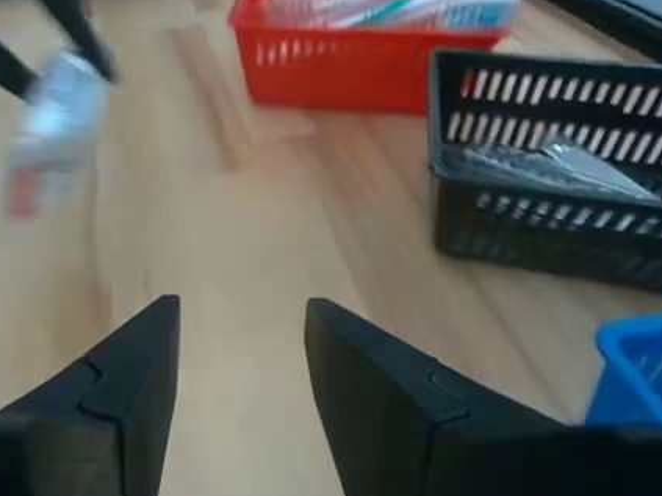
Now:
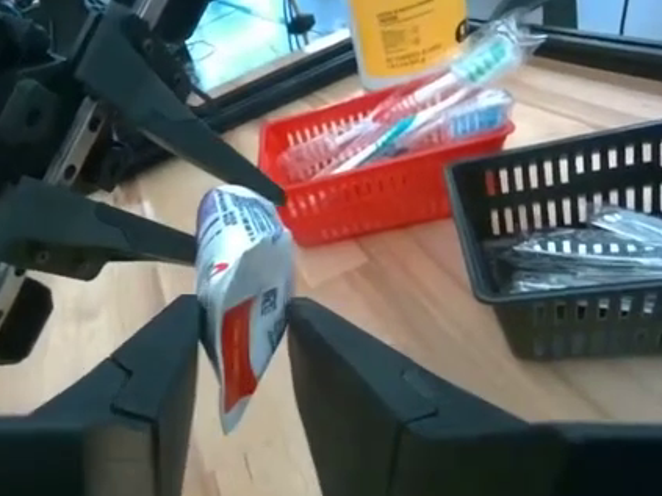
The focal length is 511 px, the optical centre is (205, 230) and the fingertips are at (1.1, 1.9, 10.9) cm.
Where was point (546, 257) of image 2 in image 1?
[492, 165]
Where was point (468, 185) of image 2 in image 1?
[446, 78]
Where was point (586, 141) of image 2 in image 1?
[570, 65]
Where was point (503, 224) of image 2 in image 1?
[460, 130]
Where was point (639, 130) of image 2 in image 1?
[622, 69]
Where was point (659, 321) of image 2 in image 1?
[580, 239]
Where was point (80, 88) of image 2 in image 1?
out of view
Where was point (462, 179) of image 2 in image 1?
[443, 68]
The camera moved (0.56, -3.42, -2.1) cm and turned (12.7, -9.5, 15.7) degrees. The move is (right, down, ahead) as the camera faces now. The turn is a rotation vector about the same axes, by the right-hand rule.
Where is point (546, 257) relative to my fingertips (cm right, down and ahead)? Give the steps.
Same point in image 1: (492, 165)
Lens distortion: small
With the camera's turn undone = (492, 165) rotated by (-12.7, 9.5, -15.7) degrees = (591, 182)
Disparity in y = 182 - 257 = -75 px
Pixels from centre = 182 - 230 = -48 px
Depth = (focal length * move down - pixels from centre * move ahead) / disparity = (511 * (-3.42) - (-48) * (-2.1)) / (-75) = (-1747.62 - 100.8) / (-75) = -1848.42 / (-75) = 24.6 cm
Right of the camera ~ 16.6 cm
Down from the camera ~ 1.3 cm
From the fingertips = (right, down, depth) - fingertips = (16.6, 1.3, 24.6) - (1.1, 1.9, 10.9) = (15.5, -0.6, 13.7) cm
Between the fingers? no
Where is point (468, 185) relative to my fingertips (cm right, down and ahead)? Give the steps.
Same point in image 1: (446, 78)
Lens distortion: small
With the camera's turn undone = (446, 78) rotated by (-12.7, 9.5, -15.7) degrees = (502, 114)
Disparity in y = 114 - 185 = -71 px
Pixels from centre = 114 - 230 = -116 px
Depth = (focal length * move down - pixels from centre * move ahead) / disparity = (511 * (-3.42) - (-116) * (-2.1)) / (-71) = (-1747.62 - 243.6) / (-71) = -1991.22 / (-71) = 28.0 cm
Right of the camera = (x - centre x) * depth / focal length = (468 - 205) * 28.0 / 511 = 14.4 cm
Down from the camera = (y - centre y) * depth / focal length = (185 - 230) * 28.0 / 511 = -2.5 cm
From the fingertips = (right, down, depth) - fingertips = (14.4, -2.5, 28.0) - (1.1, 1.9, 10.9) = (13.3, -4.4, 17.1) cm
Between the fingers? no
